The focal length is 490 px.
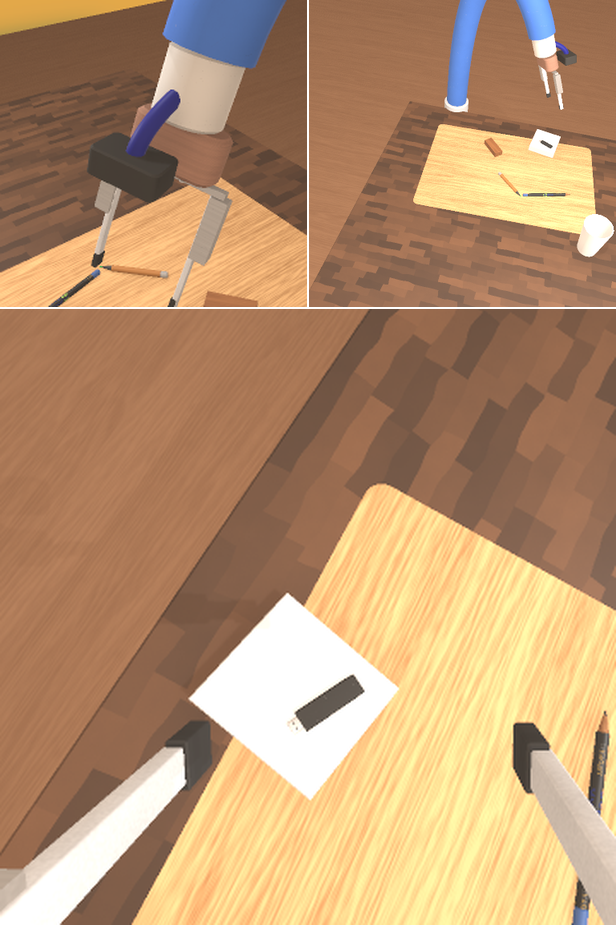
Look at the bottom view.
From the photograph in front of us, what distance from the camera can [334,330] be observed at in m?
1.244

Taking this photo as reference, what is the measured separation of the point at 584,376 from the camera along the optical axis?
0.375m

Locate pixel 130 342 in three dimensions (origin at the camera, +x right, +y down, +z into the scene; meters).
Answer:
(-0.392, -0.626, 1.214)

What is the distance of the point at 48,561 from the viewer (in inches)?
44.27

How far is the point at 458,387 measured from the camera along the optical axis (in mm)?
368

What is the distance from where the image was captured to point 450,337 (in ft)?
1.231

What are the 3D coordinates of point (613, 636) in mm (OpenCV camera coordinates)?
(230, 15, 340)

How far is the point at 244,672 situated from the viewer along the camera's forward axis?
30.6 centimetres

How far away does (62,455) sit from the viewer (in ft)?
3.816

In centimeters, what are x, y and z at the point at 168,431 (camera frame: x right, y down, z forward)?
(-30.3, -41.7, 118.2)

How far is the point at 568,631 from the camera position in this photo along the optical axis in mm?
339

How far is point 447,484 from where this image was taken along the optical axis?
1.164 ft

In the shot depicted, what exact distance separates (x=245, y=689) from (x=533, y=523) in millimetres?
240
